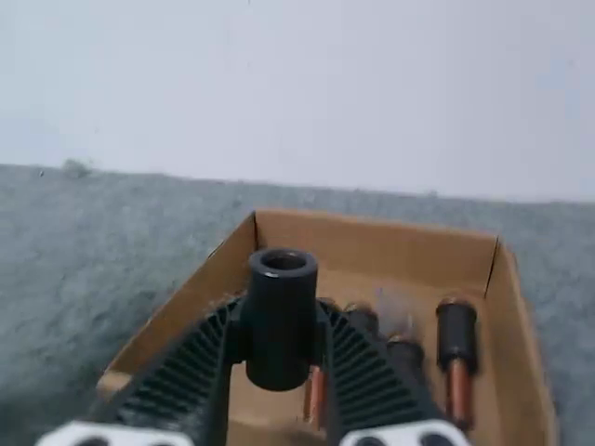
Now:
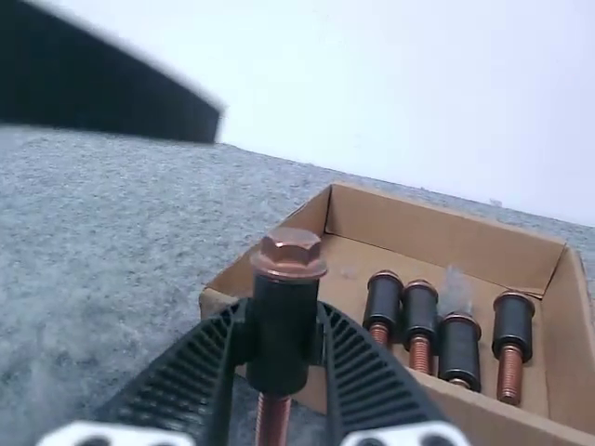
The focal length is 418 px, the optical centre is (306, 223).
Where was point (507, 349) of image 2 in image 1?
[452, 367]
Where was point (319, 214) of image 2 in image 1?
[247, 241]
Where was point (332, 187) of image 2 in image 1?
[255, 214]
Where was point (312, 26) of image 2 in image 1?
[215, 39]
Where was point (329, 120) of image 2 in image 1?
[252, 134]
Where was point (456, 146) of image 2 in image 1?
[383, 143]
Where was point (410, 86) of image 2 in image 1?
[326, 89]
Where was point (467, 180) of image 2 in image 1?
[399, 175]
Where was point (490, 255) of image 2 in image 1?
[426, 259]
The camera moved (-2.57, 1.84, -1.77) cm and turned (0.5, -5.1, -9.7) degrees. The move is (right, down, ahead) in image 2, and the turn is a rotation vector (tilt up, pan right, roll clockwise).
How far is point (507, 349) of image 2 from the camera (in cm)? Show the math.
Match in image 1: (452, 367)
Lens distortion: small
Without the rotation = (452, 367) rotated by (-0.5, 5.1, 9.7) degrees = (467, 403)
Disparity in y = 403 − 349 = 54 px
Pixels from centre = 403 − 223 = 180 px
Depth = (focal length × move down − pixels from centre × move ahead) / disparity = (418 × 1.84 − 180 × (-1.77)) / 54 = (769.12 − (-318.6)) / 54 = 1087.72 / 54 = 20.1 cm
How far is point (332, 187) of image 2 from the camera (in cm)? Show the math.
Match in image 1: (255, 214)
Lens distortion: small
Without the rotation = (255, 214) rotated by (-0.5, 5.1, 9.7) degrees = (294, 212)
Disparity in x = 294 − 332 = -38 px
Pixels from centre = 294 − 306 = -12 px
Depth = (focal length × move right − pixels from centre × move ahead) / disparity = (418 × (-2.57) − (-12) × (-1.77)) / (-38) = (-1074.26 − 21.24) / (-38) = -1095.5 / (-38) = 28.8 cm
